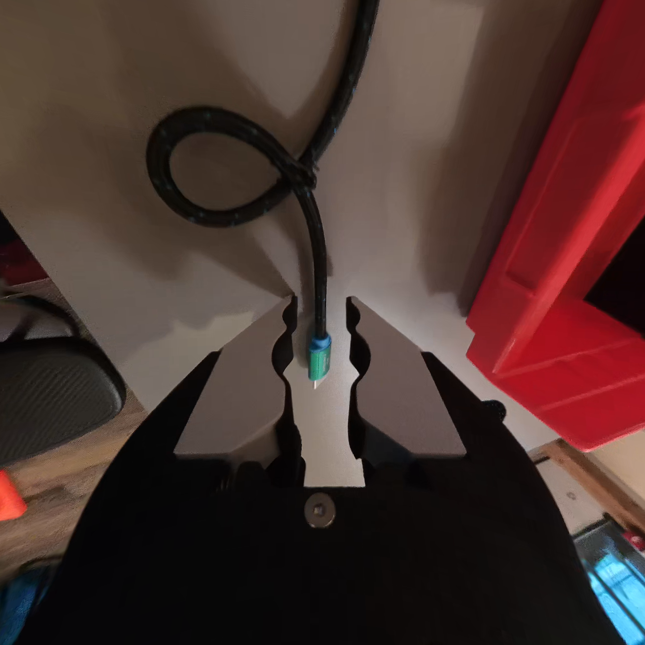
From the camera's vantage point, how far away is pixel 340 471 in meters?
0.302

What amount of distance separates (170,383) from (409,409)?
0.145m

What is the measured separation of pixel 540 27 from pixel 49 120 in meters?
0.193

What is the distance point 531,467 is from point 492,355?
127mm

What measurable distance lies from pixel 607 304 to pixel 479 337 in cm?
14.9

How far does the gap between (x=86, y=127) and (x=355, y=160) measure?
100 mm

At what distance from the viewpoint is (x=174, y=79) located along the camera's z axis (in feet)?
0.299

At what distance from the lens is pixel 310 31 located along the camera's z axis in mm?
95

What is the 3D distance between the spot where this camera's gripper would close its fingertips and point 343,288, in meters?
0.017

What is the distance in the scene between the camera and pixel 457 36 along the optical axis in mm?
109

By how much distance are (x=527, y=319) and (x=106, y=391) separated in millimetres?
255

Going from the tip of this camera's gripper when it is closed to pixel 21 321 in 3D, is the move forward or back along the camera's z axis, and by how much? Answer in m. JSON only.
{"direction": "forward", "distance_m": 0.336}

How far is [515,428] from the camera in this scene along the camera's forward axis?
0.411 metres

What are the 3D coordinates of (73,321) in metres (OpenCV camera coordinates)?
(-0.616, -0.002, 0.670)

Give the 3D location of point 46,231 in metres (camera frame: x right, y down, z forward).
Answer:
(-0.105, -0.035, 0.103)

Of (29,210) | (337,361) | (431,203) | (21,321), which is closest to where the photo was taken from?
(29,210)

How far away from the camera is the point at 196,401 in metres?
0.077

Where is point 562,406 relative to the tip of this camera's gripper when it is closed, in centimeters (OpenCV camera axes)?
(14.3, 6.4, 0.8)

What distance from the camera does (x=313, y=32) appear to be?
0.095 metres

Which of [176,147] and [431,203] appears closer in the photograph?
[176,147]

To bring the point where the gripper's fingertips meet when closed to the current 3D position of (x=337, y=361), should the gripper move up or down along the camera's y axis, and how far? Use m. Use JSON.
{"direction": "down", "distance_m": 0.042}

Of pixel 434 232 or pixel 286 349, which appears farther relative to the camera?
pixel 434 232

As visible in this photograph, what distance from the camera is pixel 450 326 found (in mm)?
216

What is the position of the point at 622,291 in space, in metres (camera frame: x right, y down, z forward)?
(0.244, -0.025, 0.220)

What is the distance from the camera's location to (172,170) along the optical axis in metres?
0.105

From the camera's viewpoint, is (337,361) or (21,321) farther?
(21,321)

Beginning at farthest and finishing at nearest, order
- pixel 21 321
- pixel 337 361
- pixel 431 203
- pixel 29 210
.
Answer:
pixel 21 321 > pixel 337 361 > pixel 431 203 > pixel 29 210
